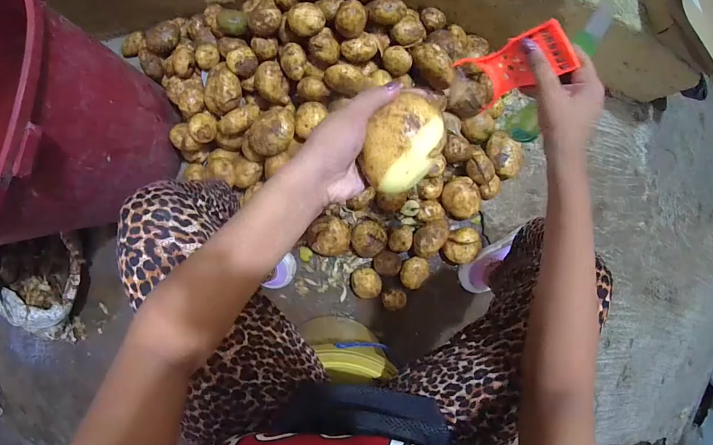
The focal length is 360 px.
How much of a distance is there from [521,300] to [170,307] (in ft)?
1.209

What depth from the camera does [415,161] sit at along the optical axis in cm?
29.2

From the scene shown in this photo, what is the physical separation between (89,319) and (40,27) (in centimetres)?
77.9

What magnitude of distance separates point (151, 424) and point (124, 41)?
918 millimetres

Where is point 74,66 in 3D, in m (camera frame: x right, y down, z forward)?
(-0.349, -0.220, 0.324)

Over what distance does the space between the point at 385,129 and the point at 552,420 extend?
0.983 ft

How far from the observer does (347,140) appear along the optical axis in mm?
284

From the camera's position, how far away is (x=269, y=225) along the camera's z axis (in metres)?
0.284

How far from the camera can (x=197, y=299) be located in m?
0.259

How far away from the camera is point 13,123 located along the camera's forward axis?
9.02 inches

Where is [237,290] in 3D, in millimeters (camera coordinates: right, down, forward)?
(-99, 57, 286)

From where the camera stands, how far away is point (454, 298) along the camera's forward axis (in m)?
0.810

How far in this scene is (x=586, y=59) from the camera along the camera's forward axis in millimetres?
241

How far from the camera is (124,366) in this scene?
0.719 feet

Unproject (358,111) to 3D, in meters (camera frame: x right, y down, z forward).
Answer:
(0.004, -0.090, 0.282)

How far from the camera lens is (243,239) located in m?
0.278

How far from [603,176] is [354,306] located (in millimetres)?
722
